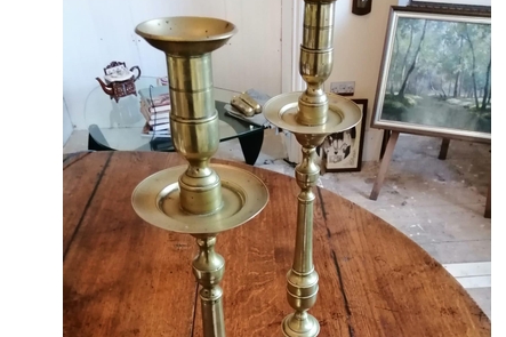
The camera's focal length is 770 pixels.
In this image, the depth of the red teapot is roughly 3.56 m.
The z-distance from the camera to the glass-top table near (133, 122) is 3.54 m.
The span of the red teapot from edge to edge is 0.19 m.
